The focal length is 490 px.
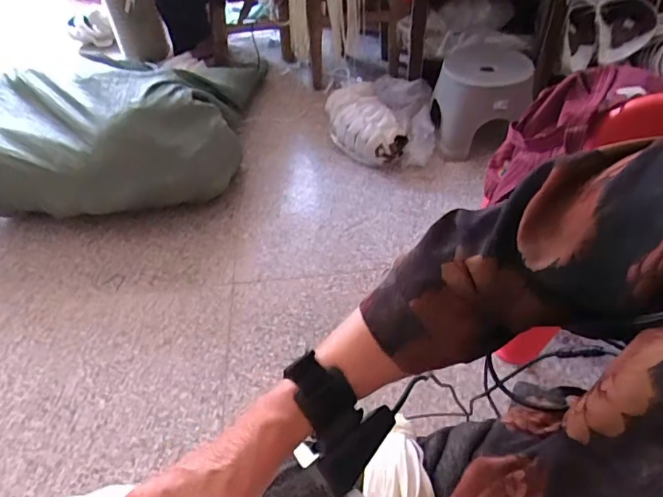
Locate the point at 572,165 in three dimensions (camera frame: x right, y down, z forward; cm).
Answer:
(14.6, -5.0, 29.6)

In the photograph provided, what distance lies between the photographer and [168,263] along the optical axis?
1.239 meters

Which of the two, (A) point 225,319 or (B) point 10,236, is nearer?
(A) point 225,319

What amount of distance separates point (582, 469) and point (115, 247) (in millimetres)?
1236

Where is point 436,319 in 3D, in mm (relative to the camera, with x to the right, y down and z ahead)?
(73, 49, 339)

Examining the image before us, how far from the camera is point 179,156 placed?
120.3cm

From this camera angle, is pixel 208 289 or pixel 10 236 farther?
pixel 10 236

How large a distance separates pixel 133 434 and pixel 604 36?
1585mm

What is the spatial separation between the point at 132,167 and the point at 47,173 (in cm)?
19.3

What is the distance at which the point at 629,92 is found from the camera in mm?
843

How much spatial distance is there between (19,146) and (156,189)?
31.2cm

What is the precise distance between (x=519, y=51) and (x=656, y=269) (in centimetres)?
145.5

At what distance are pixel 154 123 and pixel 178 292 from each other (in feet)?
1.296

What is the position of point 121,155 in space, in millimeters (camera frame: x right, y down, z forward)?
(-488, -216, 1157)

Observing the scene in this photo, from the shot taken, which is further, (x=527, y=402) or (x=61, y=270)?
(x=61, y=270)

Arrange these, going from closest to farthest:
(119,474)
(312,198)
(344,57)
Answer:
1. (119,474)
2. (312,198)
3. (344,57)

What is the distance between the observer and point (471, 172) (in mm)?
1378

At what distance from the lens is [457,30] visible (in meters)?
1.542

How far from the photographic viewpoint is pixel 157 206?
1299 mm

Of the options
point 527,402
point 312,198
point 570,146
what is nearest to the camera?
point 527,402

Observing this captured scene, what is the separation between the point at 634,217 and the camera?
0.818ft

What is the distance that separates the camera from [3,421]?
96.0 cm

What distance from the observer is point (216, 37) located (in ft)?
6.387
